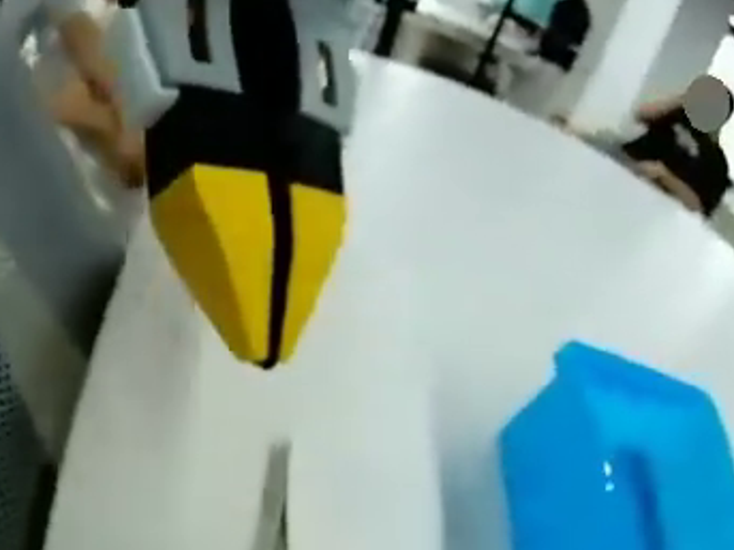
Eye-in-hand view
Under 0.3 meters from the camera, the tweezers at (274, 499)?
yep

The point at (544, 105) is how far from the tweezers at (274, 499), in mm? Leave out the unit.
2266

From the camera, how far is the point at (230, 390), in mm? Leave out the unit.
151

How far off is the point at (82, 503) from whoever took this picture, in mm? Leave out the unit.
102

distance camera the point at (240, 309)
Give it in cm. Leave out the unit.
10.1

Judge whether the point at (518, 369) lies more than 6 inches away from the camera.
yep

